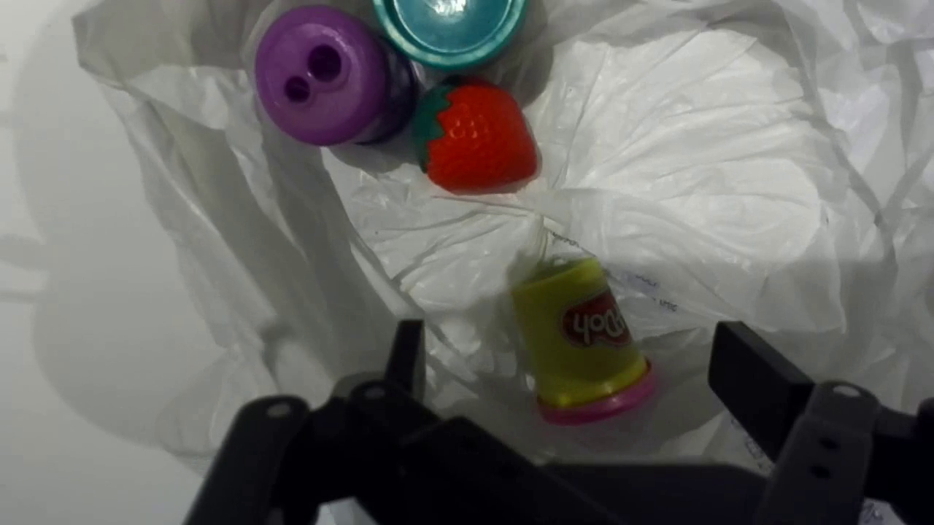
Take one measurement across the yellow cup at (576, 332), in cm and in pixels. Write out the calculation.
Real size: about 4.1 cm
Opposite edges: (526, 346), (623, 320)
Size in the image = sqrt((623 - 526)^2 + (346 - 320)^2) = 100 px
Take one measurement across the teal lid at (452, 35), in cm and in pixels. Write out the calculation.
Real size: about 4.0 cm
Opposite edges: (387, 35), (513, 35)
Size in the image = 513 - 387 = 126 px
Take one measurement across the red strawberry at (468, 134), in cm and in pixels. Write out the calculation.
Real size: about 4.2 cm
Opposite edges: (416, 146), (524, 122)
Size in the image = sqrt((524 - 416)^2 + (146 - 122)^2) = 111 px
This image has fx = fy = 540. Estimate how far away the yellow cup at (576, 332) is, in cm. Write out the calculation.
Distance from the camera = focal length * real size / size in the image = 540 * 4.1 / 100 = 22.1 cm
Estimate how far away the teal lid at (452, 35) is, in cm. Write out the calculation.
Distance from the camera = focal length * real size / size in the image = 540 * 4.0 / 126 = 17.1 cm
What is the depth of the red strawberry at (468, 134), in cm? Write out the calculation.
Distance from the camera = focal length * real size / size in the image = 540 * 4.2 / 111 = 20.4 cm
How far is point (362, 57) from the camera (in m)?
0.172
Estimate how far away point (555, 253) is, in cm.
23.4
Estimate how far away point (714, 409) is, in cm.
24.2
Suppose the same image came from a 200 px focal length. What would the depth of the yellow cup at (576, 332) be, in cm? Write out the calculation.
Distance from the camera = focal length * real size / size in the image = 200 * 4.1 / 100 = 8.2 cm
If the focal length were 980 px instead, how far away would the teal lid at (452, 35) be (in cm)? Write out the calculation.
Distance from the camera = focal length * real size / size in the image = 980 * 4.0 / 126 = 31.1 cm
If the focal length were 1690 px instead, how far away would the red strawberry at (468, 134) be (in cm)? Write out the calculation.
Distance from the camera = focal length * real size / size in the image = 1690 * 4.2 / 111 = 63.9 cm
